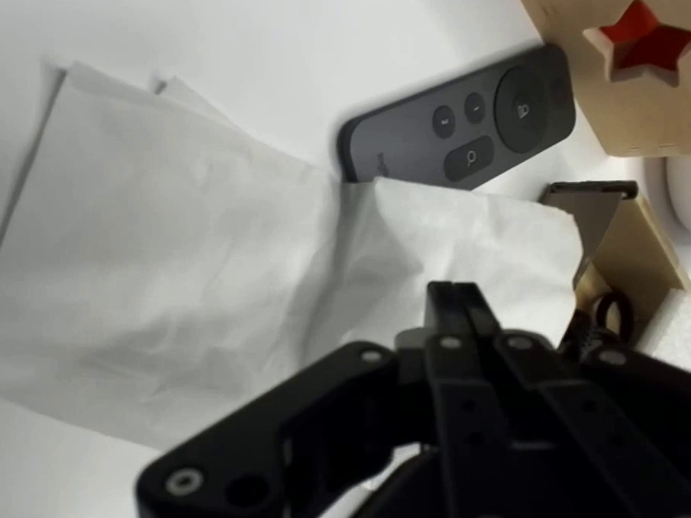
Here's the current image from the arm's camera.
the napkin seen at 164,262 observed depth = 17 centimeters
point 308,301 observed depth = 21 centimeters
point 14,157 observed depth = 15 centimeters
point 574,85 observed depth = 28 centimeters
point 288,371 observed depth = 20 centimeters
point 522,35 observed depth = 26 centimeters
